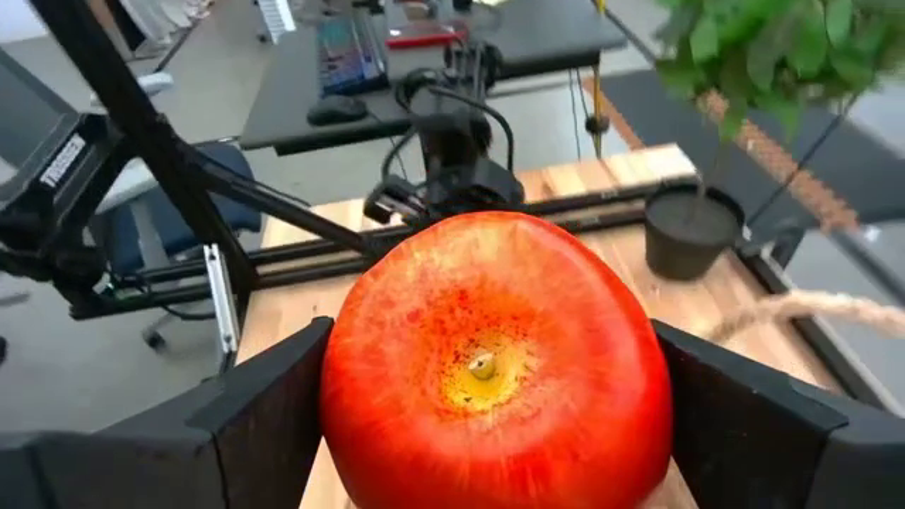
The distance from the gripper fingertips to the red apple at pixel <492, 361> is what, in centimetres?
2.7cm away.

